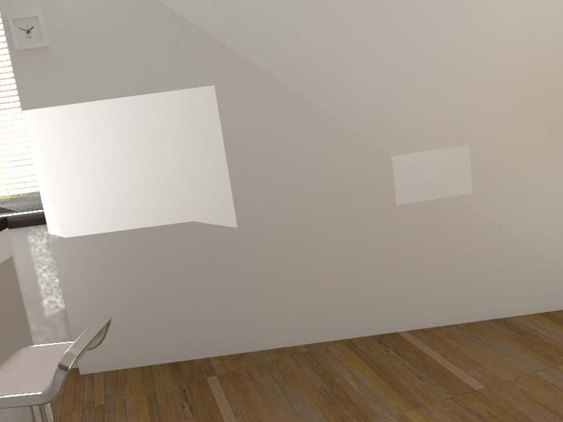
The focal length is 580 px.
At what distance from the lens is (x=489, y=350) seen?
10.7 ft

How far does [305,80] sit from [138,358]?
199 centimetres

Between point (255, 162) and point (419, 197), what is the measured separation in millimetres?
1009

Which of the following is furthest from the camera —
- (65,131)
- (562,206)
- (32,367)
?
(562,206)

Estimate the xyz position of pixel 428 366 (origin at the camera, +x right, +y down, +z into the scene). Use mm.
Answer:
(812, 860, 3157)

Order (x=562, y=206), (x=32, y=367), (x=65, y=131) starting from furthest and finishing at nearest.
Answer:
(x=562, y=206), (x=65, y=131), (x=32, y=367)

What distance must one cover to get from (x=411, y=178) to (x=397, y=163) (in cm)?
13

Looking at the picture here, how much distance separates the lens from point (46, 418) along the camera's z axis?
2046 millimetres

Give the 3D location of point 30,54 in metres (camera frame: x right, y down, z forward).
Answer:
(-1.39, -0.87, 3.21)

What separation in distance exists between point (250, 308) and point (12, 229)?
1530 mm

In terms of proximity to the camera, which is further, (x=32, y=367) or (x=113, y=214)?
(x=113, y=214)

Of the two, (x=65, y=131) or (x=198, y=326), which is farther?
(x=198, y=326)

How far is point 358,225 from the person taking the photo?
11.4 feet

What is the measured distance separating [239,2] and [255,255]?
57.2 inches

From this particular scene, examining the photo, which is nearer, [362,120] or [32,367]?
[32,367]

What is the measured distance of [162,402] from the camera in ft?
10.3

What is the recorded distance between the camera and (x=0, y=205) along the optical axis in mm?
3632

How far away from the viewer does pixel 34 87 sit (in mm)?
3245

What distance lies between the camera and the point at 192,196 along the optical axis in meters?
3.41

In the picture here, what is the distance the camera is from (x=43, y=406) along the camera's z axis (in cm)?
203

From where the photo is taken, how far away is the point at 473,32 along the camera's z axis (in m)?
3.29

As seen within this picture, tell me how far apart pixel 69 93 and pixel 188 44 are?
725 millimetres

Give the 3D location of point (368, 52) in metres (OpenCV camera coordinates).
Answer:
(0.50, -0.90, 3.29)
